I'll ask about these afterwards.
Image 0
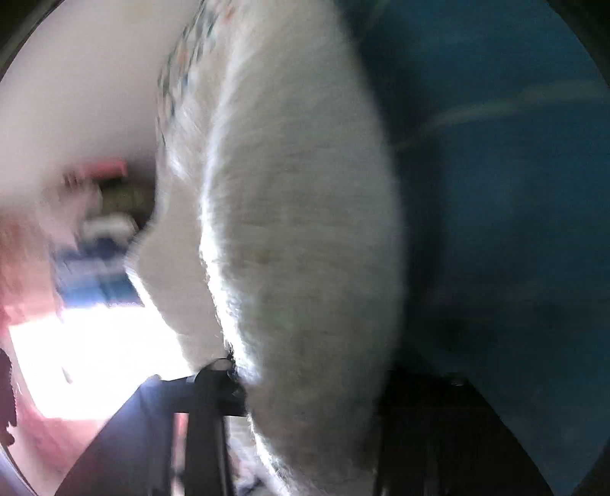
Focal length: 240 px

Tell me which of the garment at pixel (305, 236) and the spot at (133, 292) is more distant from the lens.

The spot at (133, 292).

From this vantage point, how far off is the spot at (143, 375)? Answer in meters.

Roughly 1.43 meters.

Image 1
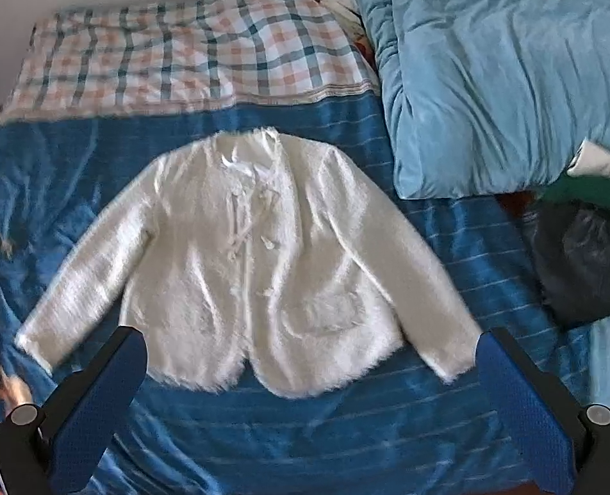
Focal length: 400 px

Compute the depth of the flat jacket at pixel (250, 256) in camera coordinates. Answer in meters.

Roughly 0.80 meters.

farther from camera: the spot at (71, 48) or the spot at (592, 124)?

The spot at (71, 48).

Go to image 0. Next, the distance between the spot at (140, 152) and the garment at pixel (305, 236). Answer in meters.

Roughly 1.56 meters.

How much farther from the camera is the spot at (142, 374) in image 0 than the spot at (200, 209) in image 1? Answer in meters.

0.58 meters.

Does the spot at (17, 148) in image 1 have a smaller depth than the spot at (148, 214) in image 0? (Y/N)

Y.

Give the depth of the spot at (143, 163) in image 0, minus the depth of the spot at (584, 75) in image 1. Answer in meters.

0.45 meters.

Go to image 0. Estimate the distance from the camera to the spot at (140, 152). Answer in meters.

Roughly 1.05 meters.

